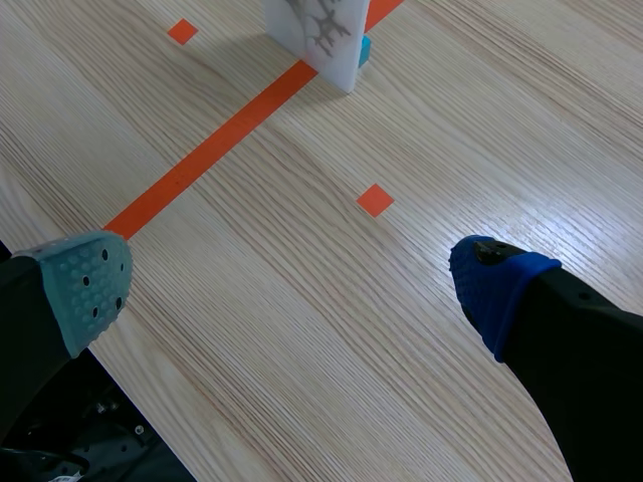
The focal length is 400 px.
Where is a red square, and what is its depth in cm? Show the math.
Pixel: (374, 200)
Endpoints: (366, 191), (384, 210)
Size in pixels = √((384 − 366)² + (210 − 191)²) = 26 px
Real size ≈ 1.9 cm
Distance = focal length × real size ÷ size in pixels = 400 × 1.9 ÷ 26 = 29.2 cm
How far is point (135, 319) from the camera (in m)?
0.262
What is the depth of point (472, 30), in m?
0.322
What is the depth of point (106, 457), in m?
0.436
